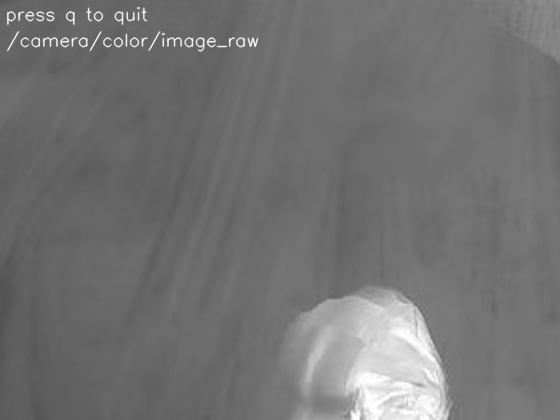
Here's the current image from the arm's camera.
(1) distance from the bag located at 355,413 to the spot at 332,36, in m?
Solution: Approx. 0.322 m.
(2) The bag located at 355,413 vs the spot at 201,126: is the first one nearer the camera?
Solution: Yes.
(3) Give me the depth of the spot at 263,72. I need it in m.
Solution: Approx. 0.417 m.
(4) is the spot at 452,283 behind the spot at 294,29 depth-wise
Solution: No.
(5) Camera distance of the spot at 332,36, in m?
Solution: Approx. 0.427 m.
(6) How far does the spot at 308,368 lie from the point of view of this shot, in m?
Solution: Approx. 0.147 m.
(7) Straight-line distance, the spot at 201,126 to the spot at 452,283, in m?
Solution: Approx. 0.167 m.
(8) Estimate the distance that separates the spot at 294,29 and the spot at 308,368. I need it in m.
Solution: Approx. 0.325 m.
